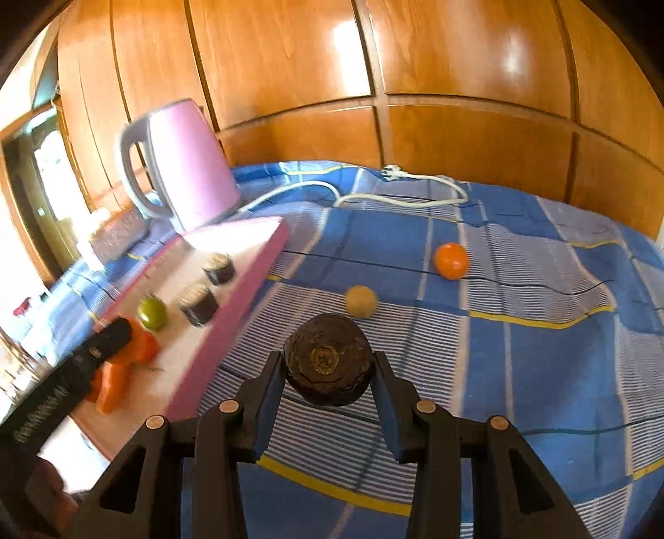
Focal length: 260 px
Question: Depth reading at the tan ball-shaped fruit seen at (361, 301), in m? Roughly is fine.
Answer: approximately 0.20 meters

Question: Tell me how far into the scene the dark brown round fruit seen at (327, 358) sits, measured from the camera. (in m) Roughly is fine.
Answer: approximately 0.11 meters

Question: Is the tan ball-shaped fruit seen at (361, 301) more than 0.01 meters in width? Return a boolean.
Answer: true

